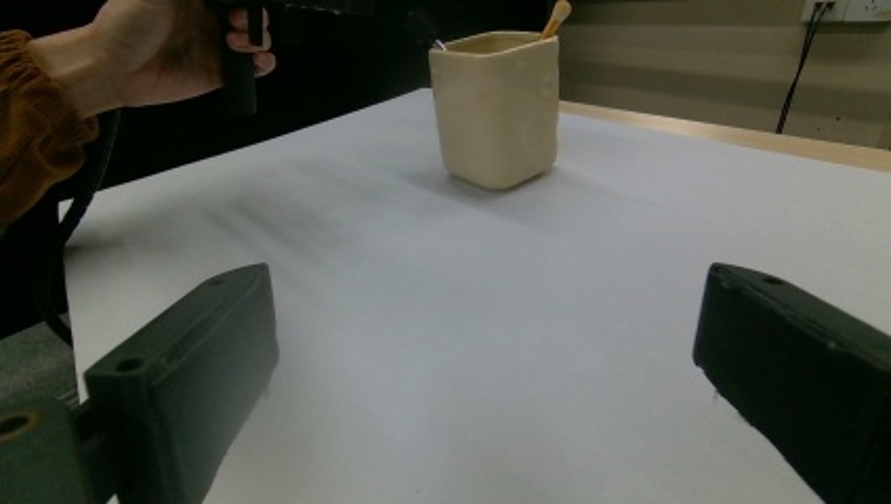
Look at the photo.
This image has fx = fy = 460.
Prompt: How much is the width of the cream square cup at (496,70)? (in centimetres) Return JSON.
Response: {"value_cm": 9.8}

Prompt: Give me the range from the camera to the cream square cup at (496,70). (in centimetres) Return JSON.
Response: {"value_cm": 32.3}

